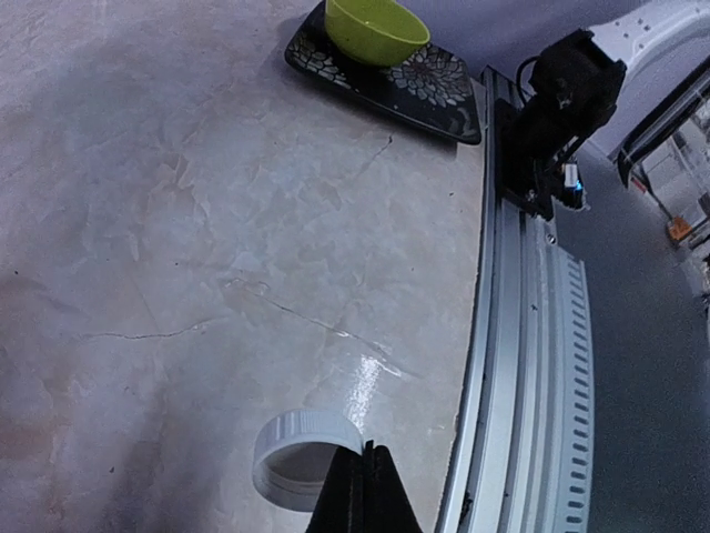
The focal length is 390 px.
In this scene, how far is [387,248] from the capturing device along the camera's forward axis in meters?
0.258

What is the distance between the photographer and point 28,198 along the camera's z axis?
0.560 ft

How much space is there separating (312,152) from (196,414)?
0.636ft

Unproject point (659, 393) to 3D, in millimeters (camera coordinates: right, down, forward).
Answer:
(316, 131, 308)

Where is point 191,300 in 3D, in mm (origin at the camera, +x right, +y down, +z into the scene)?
(-84, 17, 188)

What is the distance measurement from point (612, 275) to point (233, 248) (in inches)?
15.16

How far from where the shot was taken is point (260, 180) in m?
0.244

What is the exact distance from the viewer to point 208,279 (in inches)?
7.78

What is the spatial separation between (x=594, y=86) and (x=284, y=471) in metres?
0.374

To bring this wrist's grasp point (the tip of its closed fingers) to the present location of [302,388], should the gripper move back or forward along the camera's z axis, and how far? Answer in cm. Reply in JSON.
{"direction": "forward", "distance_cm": 9.5}

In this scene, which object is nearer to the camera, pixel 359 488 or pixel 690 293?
pixel 359 488

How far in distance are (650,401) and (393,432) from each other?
293mm

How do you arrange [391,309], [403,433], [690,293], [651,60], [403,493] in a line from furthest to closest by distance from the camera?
[690,293]
[651,60]
[391,309]
[403,433]
[403,493]

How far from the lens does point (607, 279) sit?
359 mm

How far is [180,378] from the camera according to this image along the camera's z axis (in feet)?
0.547

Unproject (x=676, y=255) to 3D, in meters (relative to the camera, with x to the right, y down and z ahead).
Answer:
(0.544, -0.019, 0.512)

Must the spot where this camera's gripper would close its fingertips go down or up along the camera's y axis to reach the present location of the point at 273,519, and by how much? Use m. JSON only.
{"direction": "down", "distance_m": 0.064}

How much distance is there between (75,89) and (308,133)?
0.619 feet

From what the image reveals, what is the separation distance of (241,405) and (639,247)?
1.749ft

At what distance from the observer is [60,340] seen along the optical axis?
14.8cm

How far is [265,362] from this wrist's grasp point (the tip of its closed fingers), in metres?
0.105

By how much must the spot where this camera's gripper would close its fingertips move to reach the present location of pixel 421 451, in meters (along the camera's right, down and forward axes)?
(0.034, 0.049, 0.101)

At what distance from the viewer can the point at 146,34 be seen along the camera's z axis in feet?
0.912

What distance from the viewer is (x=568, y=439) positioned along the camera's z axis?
0.235 m

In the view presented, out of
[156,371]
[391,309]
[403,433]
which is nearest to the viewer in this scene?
[156,371]

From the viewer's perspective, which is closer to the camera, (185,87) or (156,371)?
(156,371)
